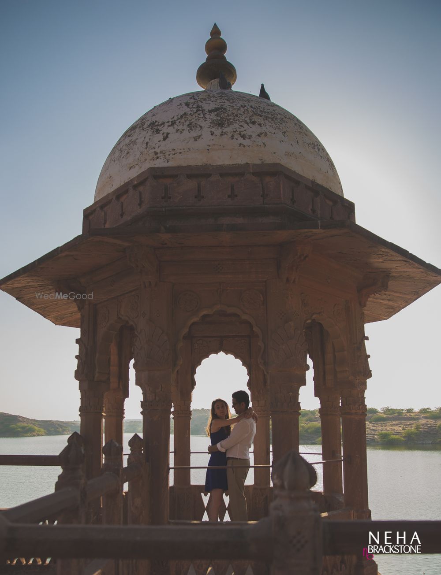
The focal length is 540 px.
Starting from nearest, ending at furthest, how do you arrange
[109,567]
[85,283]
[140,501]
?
[109,567], [140,501], [85,283]

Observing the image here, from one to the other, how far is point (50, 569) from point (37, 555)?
404cm

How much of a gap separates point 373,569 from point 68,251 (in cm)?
565

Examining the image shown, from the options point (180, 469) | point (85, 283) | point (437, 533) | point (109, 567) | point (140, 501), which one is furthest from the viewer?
point (180, 469)

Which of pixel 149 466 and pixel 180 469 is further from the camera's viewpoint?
pixel 180 469

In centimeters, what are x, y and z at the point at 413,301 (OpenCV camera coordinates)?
(340, 24, 952)

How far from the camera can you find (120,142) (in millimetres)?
7852

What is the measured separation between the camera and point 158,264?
6.84 m

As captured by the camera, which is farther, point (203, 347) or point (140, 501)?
point (203, 347)

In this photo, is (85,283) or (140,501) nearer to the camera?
(140,501)

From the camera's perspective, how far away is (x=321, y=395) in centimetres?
940

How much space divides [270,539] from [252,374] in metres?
7.72

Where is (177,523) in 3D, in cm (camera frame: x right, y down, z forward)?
(-51, 280, 643)

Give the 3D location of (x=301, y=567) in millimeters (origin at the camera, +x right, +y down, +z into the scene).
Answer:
(409, 1407, 2719)

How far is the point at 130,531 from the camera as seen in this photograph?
8.99 ft

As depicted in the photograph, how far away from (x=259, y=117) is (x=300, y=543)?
19.3 feet

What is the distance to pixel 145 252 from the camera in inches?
257

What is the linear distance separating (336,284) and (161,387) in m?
2.83

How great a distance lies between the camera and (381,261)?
738cm

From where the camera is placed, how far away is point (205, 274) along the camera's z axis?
6820 mm

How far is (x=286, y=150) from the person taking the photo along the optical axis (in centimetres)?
724

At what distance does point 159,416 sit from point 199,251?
2.06 m

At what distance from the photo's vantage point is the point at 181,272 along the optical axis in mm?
6848
